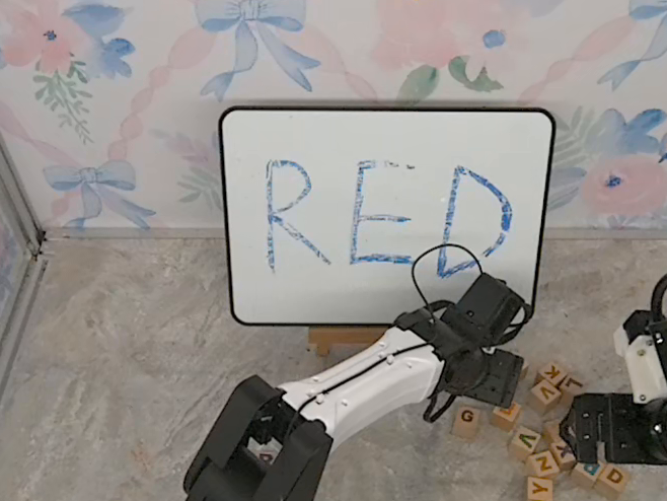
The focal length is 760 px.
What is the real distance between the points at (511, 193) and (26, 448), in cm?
71.5
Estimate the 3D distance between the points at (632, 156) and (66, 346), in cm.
89.3
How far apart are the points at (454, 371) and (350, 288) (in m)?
0.301
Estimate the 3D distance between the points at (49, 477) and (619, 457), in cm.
69.1
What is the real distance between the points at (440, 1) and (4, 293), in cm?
79.8
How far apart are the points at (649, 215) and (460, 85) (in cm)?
41.9
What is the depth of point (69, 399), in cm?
104.0
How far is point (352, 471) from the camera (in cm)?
97.3
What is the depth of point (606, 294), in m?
1.167
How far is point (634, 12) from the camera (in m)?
0.983
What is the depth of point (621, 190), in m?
1.211
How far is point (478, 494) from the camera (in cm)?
95.3
